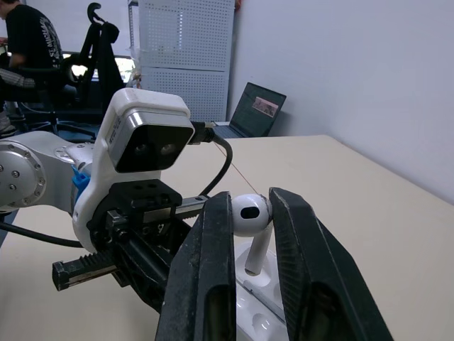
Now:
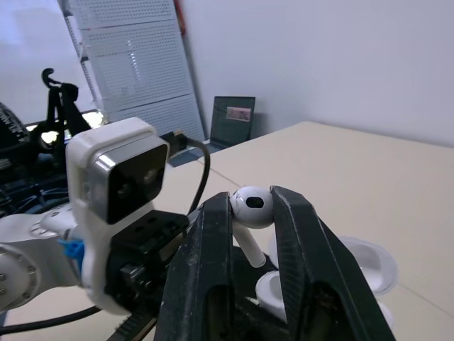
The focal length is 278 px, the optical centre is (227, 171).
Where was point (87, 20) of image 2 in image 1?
out of view
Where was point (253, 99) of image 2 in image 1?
[284, 97]
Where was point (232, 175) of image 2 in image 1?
[241, 166]
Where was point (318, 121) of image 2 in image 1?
[338, 140]
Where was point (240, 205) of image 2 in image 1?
moved
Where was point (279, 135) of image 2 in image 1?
[297, 141]
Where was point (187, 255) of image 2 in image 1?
on the gripper
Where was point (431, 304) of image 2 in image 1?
out of view
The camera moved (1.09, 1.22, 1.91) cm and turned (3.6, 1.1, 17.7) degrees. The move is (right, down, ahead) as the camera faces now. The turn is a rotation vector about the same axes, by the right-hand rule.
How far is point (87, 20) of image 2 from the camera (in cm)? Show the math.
Same point in image 1: out of view, so can't triangulate
Estimated depth ≈ 135.4 cm
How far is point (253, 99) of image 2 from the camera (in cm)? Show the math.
Same point in image 1: (284, 97)
Lens distortion: small
With the camera's turn undone = (284, 97) rotated by (-3.6, -1.1, -17.7) degrees = (256, 103)
Disparity in y = 103 − 99 = 4 px, too small to triangulate
Estimated depth ≈ 109.8 cm
